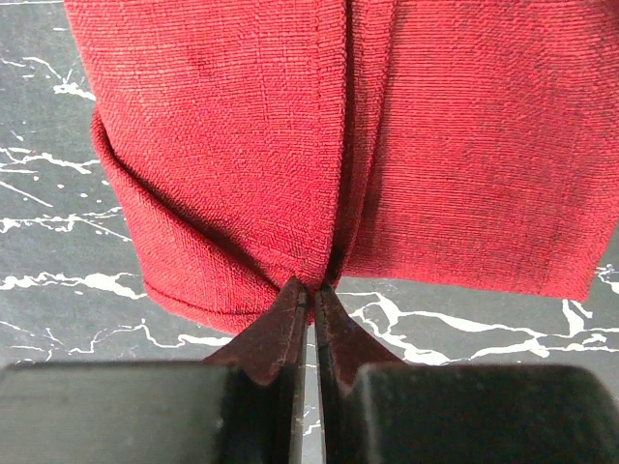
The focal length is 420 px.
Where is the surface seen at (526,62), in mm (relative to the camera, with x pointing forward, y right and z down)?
(107, 57, -44)

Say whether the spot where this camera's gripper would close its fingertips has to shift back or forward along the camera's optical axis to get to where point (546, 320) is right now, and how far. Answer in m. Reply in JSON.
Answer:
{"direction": "forward", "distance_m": 0.020}

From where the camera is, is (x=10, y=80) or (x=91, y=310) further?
(x=91, y=310)

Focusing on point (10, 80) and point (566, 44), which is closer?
point (566, 44)

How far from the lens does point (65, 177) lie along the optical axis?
17.8 centimetres

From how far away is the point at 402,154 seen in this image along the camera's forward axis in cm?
12.9

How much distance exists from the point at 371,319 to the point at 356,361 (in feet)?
0.38

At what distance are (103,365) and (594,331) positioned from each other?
0.19 meters

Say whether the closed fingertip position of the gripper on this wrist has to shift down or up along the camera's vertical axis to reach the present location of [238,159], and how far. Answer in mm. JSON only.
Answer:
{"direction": "up", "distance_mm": 42}

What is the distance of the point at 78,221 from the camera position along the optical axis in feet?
0.63

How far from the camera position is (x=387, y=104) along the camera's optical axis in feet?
0.40

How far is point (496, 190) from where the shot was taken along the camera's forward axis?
12.8 centimetres

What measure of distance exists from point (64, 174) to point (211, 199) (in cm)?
8.2

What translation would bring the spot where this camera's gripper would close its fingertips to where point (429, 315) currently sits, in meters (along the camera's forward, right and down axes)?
(0.032, 0.052, 0.017)

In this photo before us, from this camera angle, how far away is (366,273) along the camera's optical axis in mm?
155

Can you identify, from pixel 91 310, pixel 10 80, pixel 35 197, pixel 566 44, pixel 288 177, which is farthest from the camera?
pixel 91 310

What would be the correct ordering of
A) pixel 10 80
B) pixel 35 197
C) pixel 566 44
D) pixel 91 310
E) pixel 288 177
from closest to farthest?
pixel 566 44 < pixel 288 177 < pixel 10 80 < pixel 35 197 < pixel 91 310

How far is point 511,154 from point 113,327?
21.7 cm

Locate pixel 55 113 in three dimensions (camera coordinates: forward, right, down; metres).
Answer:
(0.161, -0.097, -0.045)

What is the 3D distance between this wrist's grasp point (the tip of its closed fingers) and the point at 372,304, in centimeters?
4.6

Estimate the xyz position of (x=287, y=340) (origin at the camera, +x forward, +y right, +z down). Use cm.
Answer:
(8.8, -0.5, 2.3)

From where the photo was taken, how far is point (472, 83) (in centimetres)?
11.4

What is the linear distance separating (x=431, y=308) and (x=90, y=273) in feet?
0.55

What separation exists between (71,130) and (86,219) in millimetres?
44

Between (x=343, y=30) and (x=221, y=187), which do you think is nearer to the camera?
(x=343, y=30)

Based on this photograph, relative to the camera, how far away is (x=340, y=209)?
0.14 meters

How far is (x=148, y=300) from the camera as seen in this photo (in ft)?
0.70
